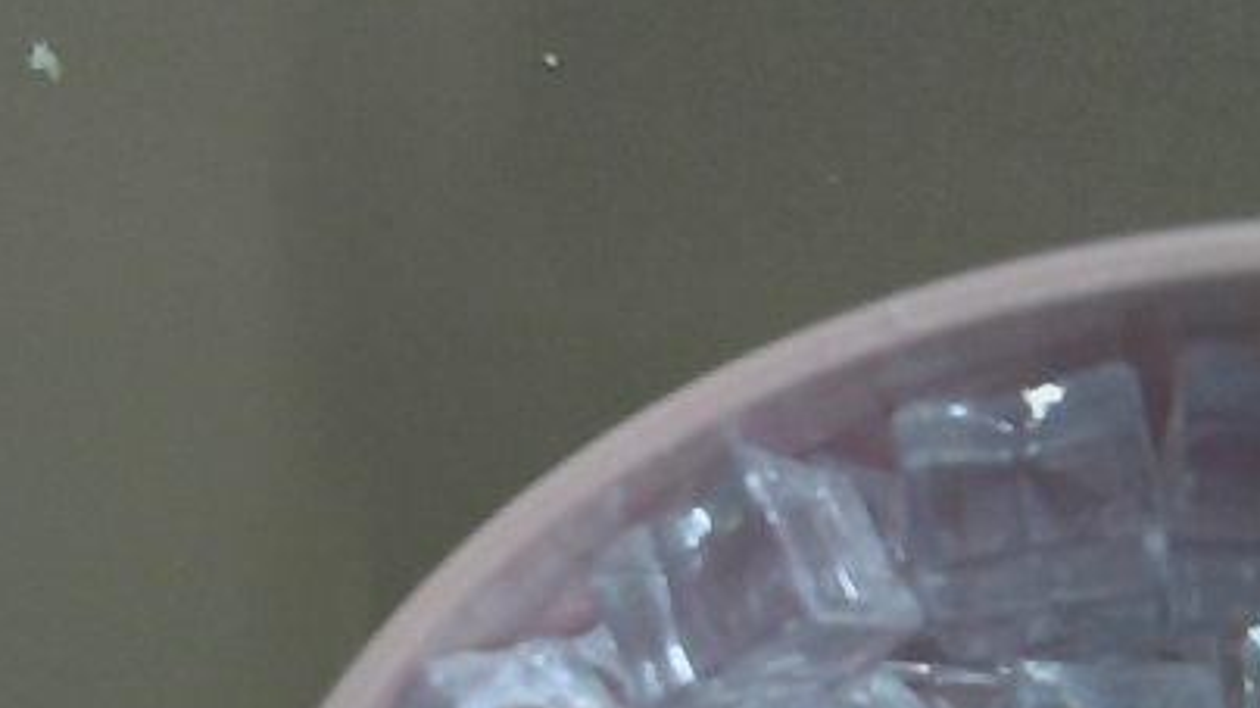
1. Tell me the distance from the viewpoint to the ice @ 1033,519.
Roughly 14.8 cm.
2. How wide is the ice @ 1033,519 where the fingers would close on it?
Close to 2.5 cm.
